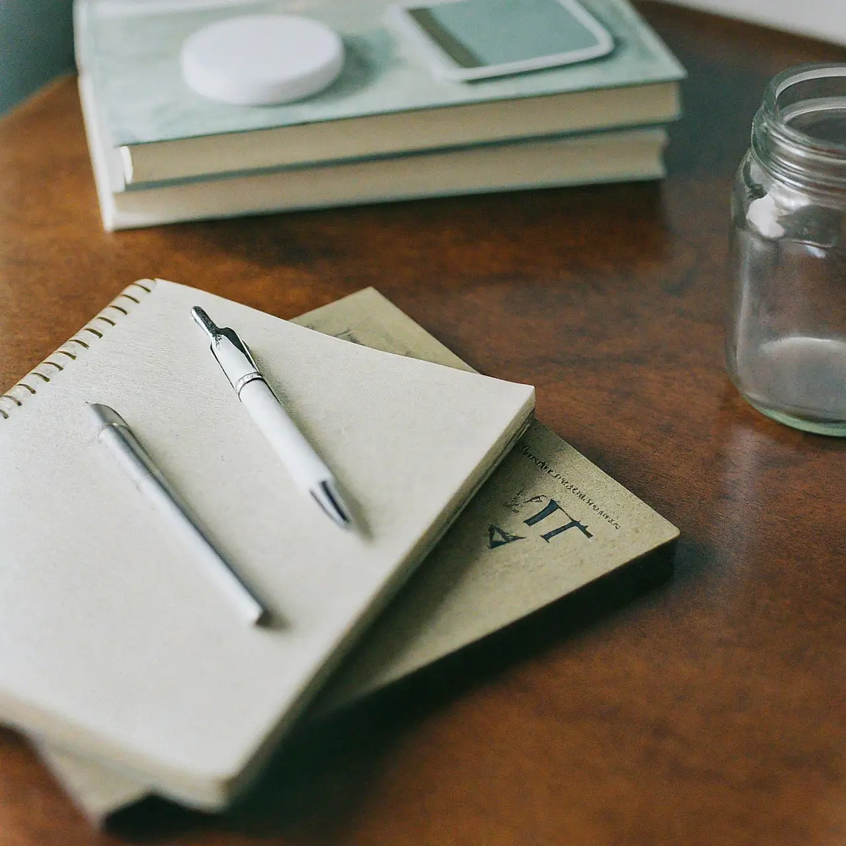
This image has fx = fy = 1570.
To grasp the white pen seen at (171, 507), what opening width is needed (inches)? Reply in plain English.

The estimated width of the white pen seen at (171, 507) is 0.4 in.

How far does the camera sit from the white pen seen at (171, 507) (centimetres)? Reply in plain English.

The white pen seen at (171, 507) sits 67.2 cm from the camera.

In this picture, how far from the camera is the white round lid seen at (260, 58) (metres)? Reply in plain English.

The range from the camera to the white round lid seen at (260, 58) is 0.923 m.

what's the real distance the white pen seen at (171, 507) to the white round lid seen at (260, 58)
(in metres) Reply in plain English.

Taking depth into account, the white pen seen at (171, 507) and the white round lid seen at (260, 58) are 0.355 m apart.

